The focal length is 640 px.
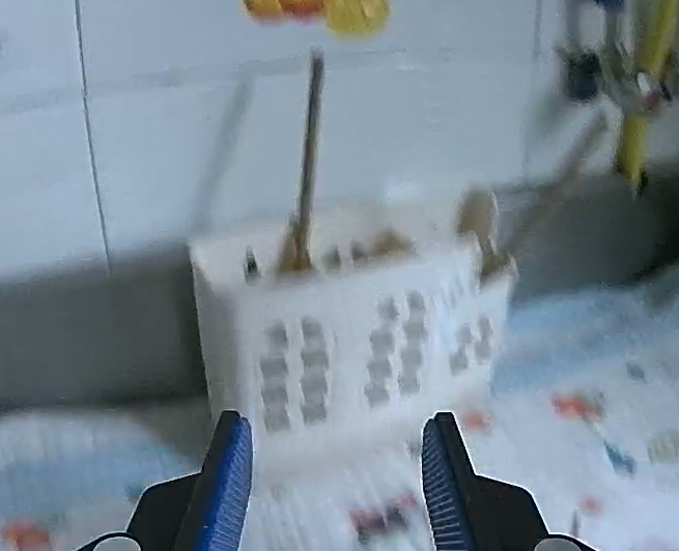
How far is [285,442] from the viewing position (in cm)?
35.3

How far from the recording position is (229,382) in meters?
0.325

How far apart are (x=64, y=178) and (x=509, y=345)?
35.2 cm

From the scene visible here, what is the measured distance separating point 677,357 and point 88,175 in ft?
1.516

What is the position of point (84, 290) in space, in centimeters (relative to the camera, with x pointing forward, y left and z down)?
(36.9, 15.6, 0.9)

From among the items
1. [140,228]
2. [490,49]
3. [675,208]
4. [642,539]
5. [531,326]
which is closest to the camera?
[642,539]

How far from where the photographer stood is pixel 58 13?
1.025 feet

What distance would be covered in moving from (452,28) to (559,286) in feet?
0.821

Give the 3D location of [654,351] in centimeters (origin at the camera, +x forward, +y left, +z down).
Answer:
(48.2, -26.1, 6.3)

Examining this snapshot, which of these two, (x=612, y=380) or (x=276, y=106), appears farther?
(x=612, y=380)

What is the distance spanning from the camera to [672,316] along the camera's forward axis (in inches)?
20.61

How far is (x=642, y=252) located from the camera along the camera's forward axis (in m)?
0.579

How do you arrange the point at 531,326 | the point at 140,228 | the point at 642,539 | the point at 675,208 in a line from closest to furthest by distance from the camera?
the point at 642,539, the point at 140,228, the point at 531,326, the point at 675,208

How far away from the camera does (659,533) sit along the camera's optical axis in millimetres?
322

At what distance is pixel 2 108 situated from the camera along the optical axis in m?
0.322

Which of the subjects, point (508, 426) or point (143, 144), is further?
point (508, 426)

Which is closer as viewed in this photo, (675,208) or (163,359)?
(163,359)

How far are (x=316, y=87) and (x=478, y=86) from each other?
0.527 feet

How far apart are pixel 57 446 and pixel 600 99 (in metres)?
0.499

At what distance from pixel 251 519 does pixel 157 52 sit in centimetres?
27.6

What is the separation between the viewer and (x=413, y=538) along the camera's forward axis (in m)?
0.333

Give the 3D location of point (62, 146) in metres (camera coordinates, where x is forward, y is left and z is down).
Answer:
(0.347, 0.163, -0.076)

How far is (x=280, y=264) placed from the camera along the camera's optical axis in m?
0.360
